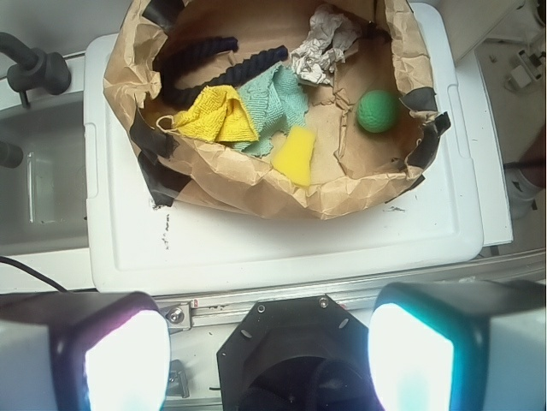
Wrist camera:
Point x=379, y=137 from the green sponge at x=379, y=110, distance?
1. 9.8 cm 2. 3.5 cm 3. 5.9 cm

2

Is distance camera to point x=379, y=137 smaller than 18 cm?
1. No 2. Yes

1

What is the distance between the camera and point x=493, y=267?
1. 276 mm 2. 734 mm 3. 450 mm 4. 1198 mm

1

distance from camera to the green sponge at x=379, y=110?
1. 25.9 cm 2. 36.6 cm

1

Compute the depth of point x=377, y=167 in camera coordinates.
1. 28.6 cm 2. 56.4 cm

1

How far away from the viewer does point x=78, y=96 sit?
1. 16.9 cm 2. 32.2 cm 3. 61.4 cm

2

